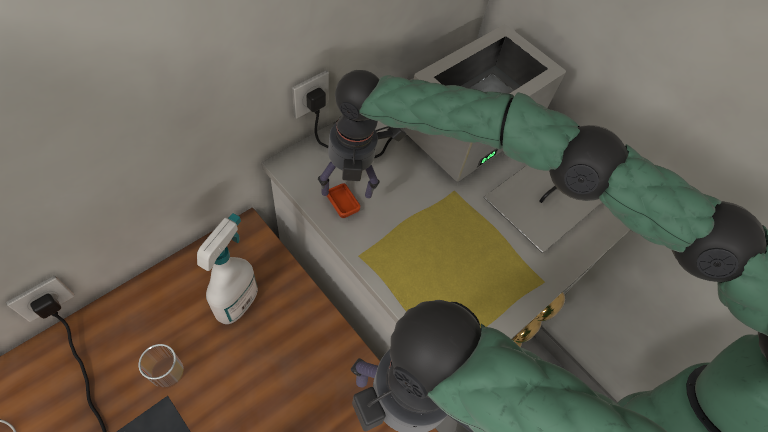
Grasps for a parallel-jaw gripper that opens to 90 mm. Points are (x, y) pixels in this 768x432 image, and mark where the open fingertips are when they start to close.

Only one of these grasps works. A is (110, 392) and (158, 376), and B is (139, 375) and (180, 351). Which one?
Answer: B

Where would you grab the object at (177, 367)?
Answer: [[146, 387], [184, 353]]

